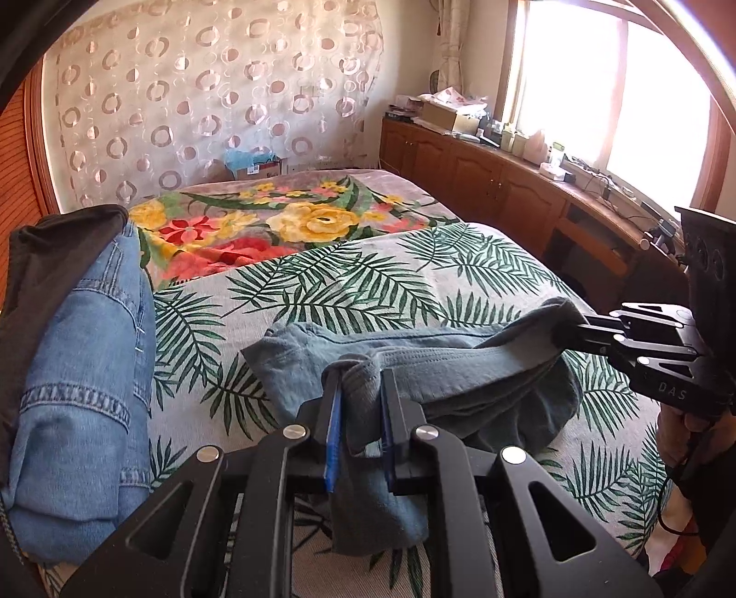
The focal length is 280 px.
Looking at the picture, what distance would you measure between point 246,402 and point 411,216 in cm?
93.3

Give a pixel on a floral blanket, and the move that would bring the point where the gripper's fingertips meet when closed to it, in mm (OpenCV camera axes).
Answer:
(285, 226), offset (-241, -302, 733)

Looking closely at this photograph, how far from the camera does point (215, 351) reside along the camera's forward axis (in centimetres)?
20.6

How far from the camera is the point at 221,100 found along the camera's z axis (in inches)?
48.08

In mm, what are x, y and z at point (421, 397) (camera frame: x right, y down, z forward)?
(28, 41, 126)

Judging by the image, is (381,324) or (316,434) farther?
(381,324)

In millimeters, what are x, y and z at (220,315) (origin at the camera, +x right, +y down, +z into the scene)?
(-127, 6, 234)

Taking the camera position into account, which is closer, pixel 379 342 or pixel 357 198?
pixel 379 342

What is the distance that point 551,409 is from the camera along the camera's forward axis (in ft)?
0.547

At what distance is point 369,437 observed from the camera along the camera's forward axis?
0.333 ft

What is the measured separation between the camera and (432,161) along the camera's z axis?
5.087ft

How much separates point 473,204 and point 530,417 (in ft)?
4.906

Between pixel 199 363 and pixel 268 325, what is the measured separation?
0.220ft

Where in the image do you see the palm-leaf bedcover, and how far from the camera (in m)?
(368,285), 0.281 m

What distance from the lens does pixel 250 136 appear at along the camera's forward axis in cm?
147.2

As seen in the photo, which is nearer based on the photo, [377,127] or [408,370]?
[408,370]

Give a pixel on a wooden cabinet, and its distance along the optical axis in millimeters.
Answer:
[483,175], 1283 millimeters

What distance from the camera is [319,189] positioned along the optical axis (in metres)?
1.102

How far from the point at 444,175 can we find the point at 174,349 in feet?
5.514

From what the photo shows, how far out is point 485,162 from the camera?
1240 millimetres

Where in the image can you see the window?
(612, 92)

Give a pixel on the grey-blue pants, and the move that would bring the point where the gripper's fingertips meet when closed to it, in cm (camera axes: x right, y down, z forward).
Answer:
(460, 377), offset (5.2, 0.1, 0.8)
